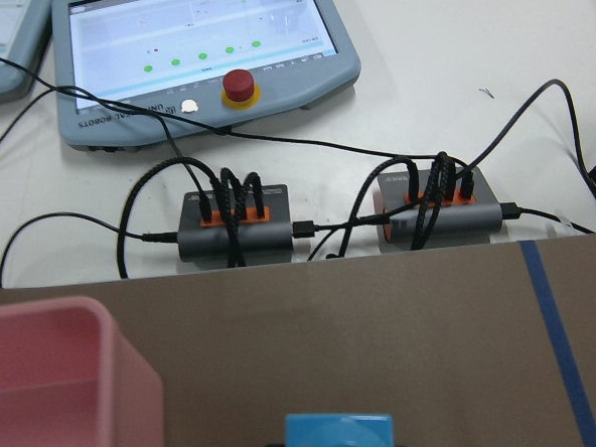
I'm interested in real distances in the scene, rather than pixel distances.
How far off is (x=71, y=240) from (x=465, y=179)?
348 mm

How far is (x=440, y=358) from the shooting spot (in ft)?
0.862

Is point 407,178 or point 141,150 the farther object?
point 141,150

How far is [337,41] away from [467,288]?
30.6 cm

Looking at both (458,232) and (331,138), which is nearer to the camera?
(458,232)

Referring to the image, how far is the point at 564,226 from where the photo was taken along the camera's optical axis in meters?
0.416

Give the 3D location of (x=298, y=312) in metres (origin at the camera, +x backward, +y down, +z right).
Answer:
(-0.276, 0.053, 0.000)

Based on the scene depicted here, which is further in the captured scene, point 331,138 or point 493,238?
point 331,138

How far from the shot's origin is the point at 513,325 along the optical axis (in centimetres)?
27.1

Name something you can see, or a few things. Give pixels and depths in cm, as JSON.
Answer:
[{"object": "red button", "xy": [239, 85], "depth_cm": 42.9}, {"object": "small blue block", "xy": [337, 438], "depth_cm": 13.4}]

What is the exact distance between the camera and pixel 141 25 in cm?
50.1

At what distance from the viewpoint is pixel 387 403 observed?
0.829 feet

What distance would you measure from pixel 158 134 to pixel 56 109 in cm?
11.1

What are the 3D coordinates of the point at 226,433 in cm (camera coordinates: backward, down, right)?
(-24.7, 11.1, -3.8)

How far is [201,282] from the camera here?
0.936 ft

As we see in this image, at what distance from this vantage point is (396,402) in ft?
0.830

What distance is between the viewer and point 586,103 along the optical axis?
0.480 metres

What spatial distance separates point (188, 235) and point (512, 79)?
37.7 centimetres
